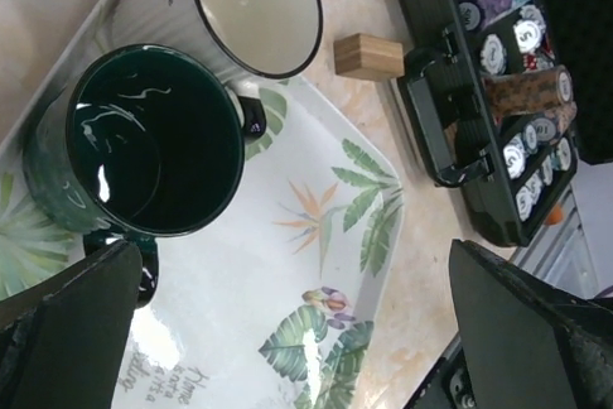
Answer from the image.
Prompt: Which way along the image's horizontal axis does the glossy dark-green ceramic mug need to go to meet the leaf-print tray seen at (x=251, y=330)? Reply with left or right.
Response: right

Prompt: Picture-wise, does getting the glossy dark-green ceramic mug to the leaf-print tray seen at (x=251, y=330) require moving it down or up?
Response: down

Prompt: moving the gripper 20 cm forward: do the fingertips end up short of the leaf-print tray seen at (x=251, y=330)?
Response: no

Prompt: After the gripper moves 30 cm in its pointing direction, are the fingertips beyond the point level with the glossy dark-green ceramic mug?
Response: yes

